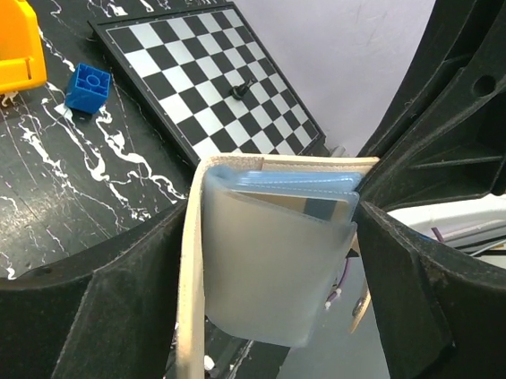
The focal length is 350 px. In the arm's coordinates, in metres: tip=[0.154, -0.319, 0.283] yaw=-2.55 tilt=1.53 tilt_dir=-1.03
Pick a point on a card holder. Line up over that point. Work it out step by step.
Card holder: pixel (273, 257)
Where the gripper would land: (64, 316)
Error right in the picture ≈ 0.010 m
Error up in the picture ≈ -0.015 m (measured parallel to the ground, though from here the point appears above the landing spot)
Picture right, in the arm's axes = (cos(yaw), sin(yaw)) = (cos(-2.55), sin(-2.55)) = (-0.830, -0.558)
Picture up, in the arm's axes = (-sin(yaw), cos(yaw)) = (0.558, -0.830)
Move = error right × picture right + error up × picture up = 0.010 × (-0.830, -0.558) + (-0.015) × (0.558, -0.830) = (-0.017, 0.007) m
Target = tip + move = (0.154, -0.319) + (-0.017, 0.007) = (0.137, -0.312) m
Distance to move = √((-0.017)² + 0.007²) = 0.018 m
Lined up before moving (within 0.02 m)? 0.018 < 0.02, so yes
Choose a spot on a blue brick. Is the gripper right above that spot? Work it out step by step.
Blue brick: pixel (88, 85)
Where the gripper would land: (64, 316)
Error right in the picture ≈ -0.064 m (measured parallel to the ground, though from here the point appears right of the landing spot)
Error up in the picture ≈ 0.210 m
Picture right, in the arm's axes = (cos(yaw), sin(yaw)) = (cos(-2.55), sin(-2.55)) = (-0.830, -0.558)
Picture up, in the arm's axes = (-sin(yaw), cos(yaw)) = (0.558, -0.830)
Move = error right × picture right + error up × picture up = -0.064 × (-0.830, -0.558) + 0.210 × (0.558, -0.830) = (0.170, -0.139) m
Target = tip + move = (0.154, -0.319) + (0.170, -0.139) = (0.324, -0.458) m
Distance to move = √(0.170² + (-0.139)²) = 0.220 m
Lined up (within 0.02 m)? 0.220 ≥ 0.02, so no
